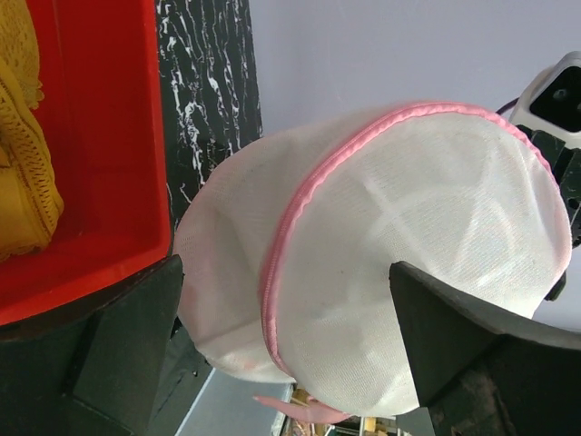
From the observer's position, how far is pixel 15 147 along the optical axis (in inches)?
7.01

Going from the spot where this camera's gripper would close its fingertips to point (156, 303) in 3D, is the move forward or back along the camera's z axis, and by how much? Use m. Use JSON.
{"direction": "back", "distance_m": 0.029}

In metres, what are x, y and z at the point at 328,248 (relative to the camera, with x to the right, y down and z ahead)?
(0.015, 0.012, 0.151)

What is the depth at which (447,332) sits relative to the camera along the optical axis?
0.318ft

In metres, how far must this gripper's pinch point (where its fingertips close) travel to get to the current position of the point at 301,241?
0.013

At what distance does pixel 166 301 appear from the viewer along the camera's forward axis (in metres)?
0.129

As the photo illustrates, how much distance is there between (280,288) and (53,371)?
0.095 m

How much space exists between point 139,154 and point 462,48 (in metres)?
0.597

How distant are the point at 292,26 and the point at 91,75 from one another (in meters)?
0.493

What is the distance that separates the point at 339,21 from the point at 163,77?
1.283 ft

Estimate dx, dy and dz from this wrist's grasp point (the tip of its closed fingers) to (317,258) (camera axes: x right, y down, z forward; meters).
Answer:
(0.013, -0.003, 0.003)

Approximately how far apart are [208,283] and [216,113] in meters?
0.399

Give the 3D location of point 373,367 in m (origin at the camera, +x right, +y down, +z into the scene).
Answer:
(0.037, 0.066, 0.160)

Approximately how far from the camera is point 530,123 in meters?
0.253

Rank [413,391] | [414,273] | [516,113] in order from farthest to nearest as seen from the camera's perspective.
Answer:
[516,113] → [413,391] → [414,273]

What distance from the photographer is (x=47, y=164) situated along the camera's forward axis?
19.8cm

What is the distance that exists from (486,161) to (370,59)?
57.2cm

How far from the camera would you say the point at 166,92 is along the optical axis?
40.4 centimetres

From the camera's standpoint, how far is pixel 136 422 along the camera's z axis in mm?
105

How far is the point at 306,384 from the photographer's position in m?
0.163

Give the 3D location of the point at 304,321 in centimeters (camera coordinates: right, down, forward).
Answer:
(0.6, 4.4, 15.7)

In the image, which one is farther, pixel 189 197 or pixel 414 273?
pixel 189 197

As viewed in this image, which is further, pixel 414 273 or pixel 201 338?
pixel 201 338

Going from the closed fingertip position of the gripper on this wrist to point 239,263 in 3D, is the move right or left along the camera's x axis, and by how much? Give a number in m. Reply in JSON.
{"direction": "left", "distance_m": 0.023}

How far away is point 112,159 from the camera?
276 millimetres

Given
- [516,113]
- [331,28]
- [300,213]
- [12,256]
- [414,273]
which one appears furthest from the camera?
[331,28]

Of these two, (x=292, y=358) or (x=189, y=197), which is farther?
(x=189, y=197)
